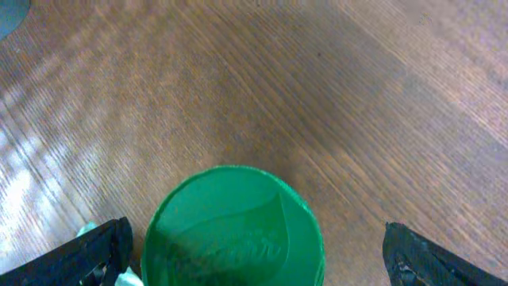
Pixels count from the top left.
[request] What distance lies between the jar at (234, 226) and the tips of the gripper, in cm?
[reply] 0.8 centimetres
